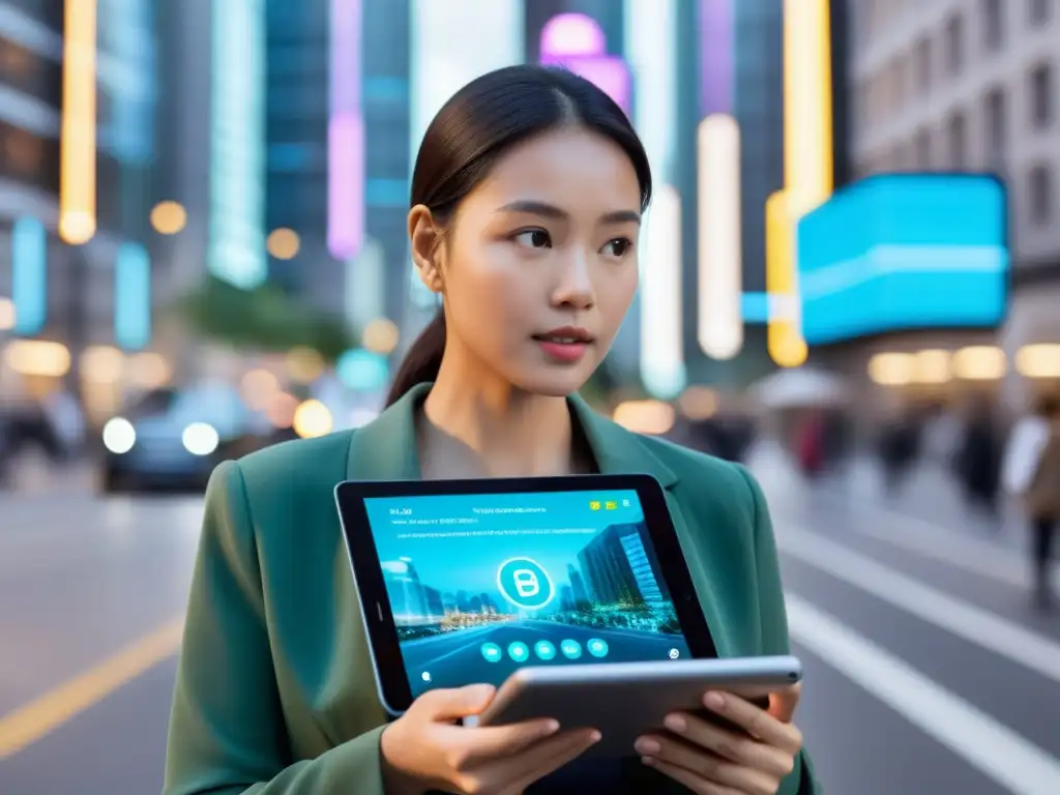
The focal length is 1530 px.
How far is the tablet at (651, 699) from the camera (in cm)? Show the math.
Opposite edges: (493, 697), (799, 682)
Physical size: about 28.2 cm
Apparent size = sqrt((799 - 493)^2 + (697 - 682)^2) = 306 px
Depth = focal length * physical size / apparent size = 1530 * 28.2 / 306 = 141.0 cm
